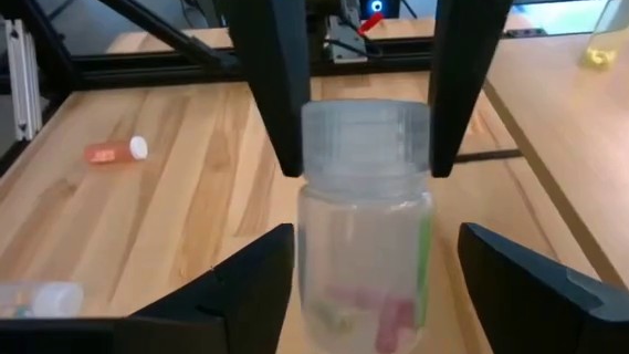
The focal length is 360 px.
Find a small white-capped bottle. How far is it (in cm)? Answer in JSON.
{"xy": [365, 206], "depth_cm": 7.6}
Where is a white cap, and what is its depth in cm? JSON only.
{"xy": [58, 300], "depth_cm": 28.5}
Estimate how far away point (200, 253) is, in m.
0.338
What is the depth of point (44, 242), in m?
0.348
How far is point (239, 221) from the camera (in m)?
0.362
